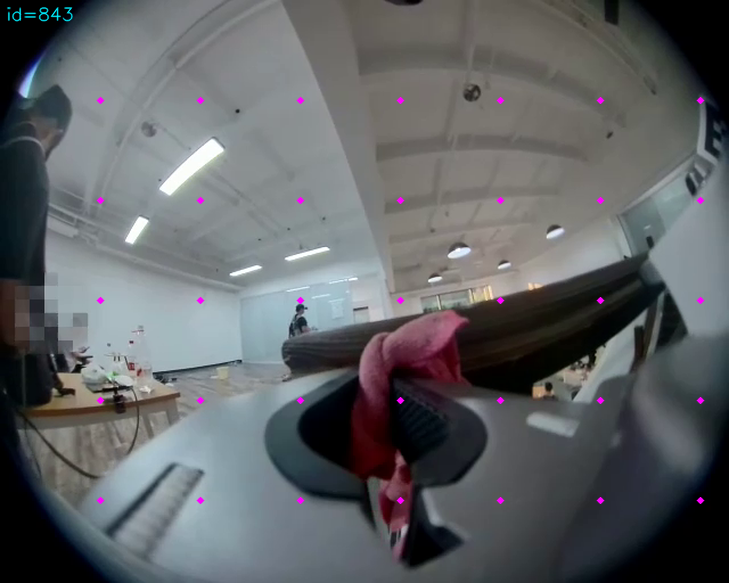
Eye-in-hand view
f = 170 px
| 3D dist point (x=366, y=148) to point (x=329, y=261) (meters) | 4.31 |
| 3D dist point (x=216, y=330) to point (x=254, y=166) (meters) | 4.91 |
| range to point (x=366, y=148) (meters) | 0.99 |
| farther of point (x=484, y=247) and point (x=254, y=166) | point (x=484, y=247) |
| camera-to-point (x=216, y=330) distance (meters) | 4.27 |
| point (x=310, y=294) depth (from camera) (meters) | 4.86 |
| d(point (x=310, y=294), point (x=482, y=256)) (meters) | 6.86 |
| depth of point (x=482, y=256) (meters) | 6.38 |
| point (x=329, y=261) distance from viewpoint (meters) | 5.14 |
